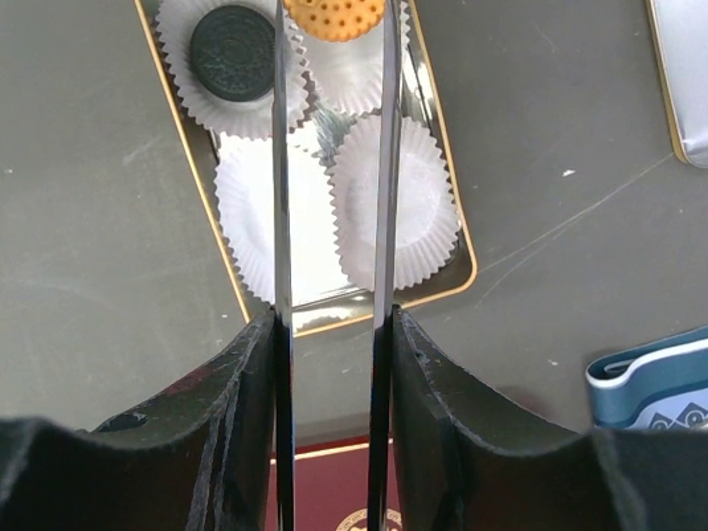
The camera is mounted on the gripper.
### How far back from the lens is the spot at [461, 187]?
28.7 cm

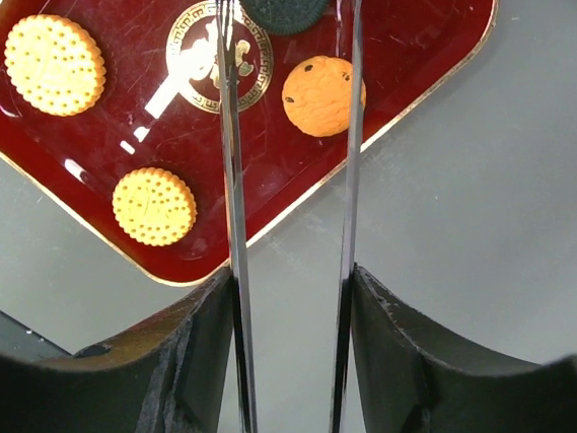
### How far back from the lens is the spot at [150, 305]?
28.0 cm

